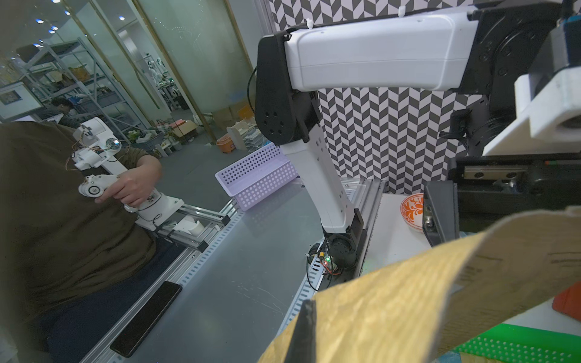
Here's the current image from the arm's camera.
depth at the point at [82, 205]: 597 mm
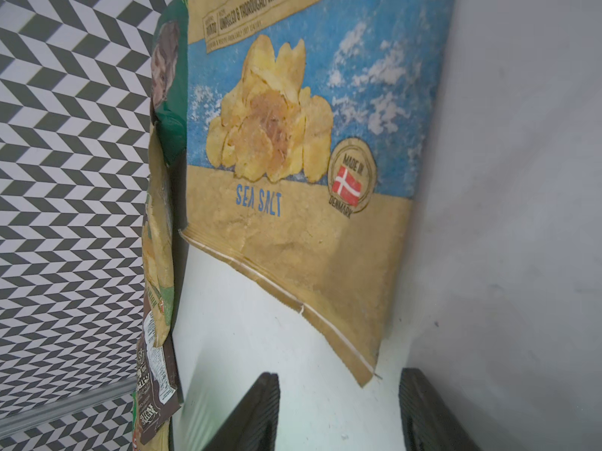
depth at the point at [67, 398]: 699 mm
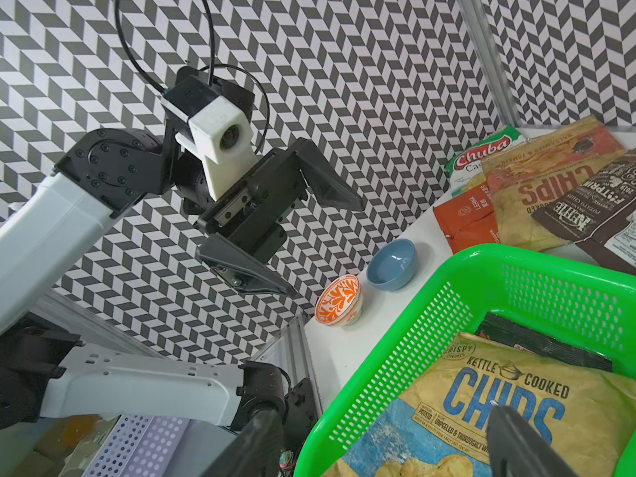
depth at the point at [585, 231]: 355 mm
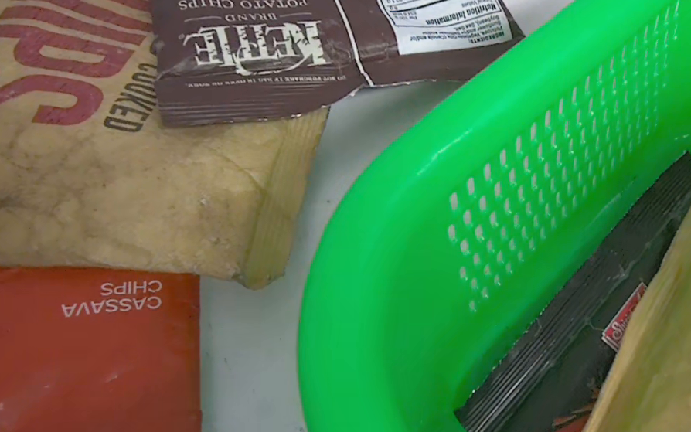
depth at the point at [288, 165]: 239 mm
